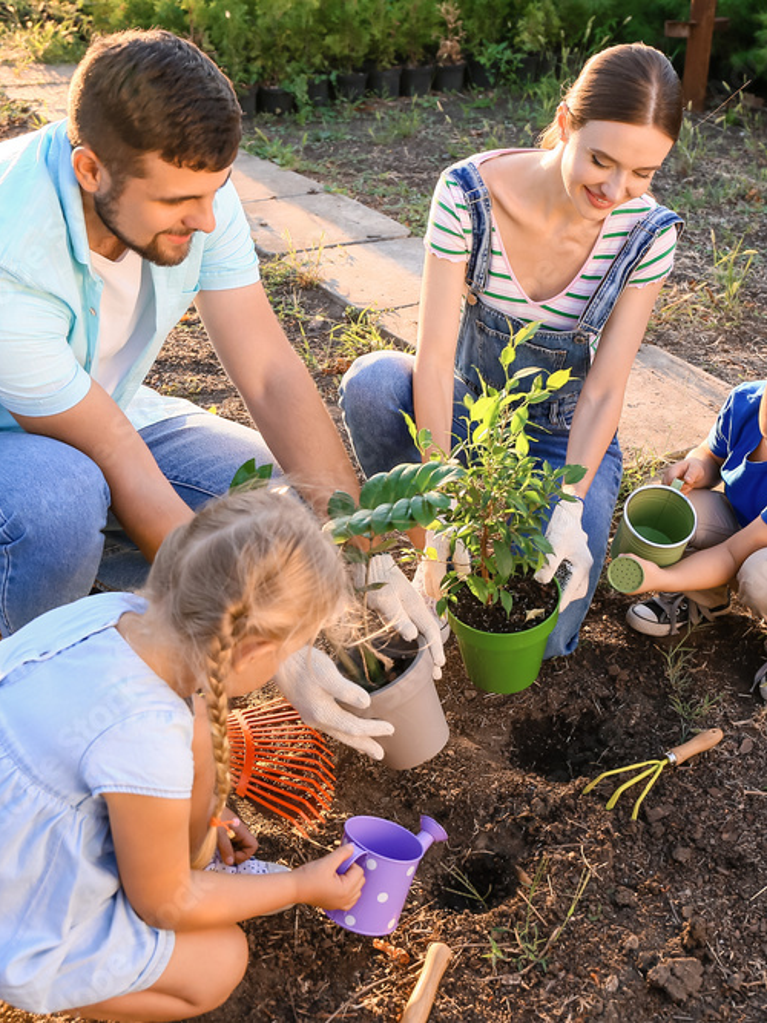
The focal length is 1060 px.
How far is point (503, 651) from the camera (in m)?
1.99
